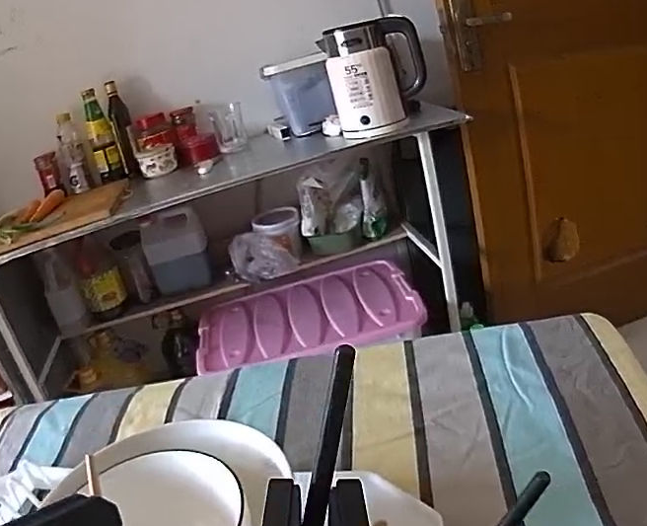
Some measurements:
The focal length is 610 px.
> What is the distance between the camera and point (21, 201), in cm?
155.3 cm.
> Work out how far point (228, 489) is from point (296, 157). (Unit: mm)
1025 mm.
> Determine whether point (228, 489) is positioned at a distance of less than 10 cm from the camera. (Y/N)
N.
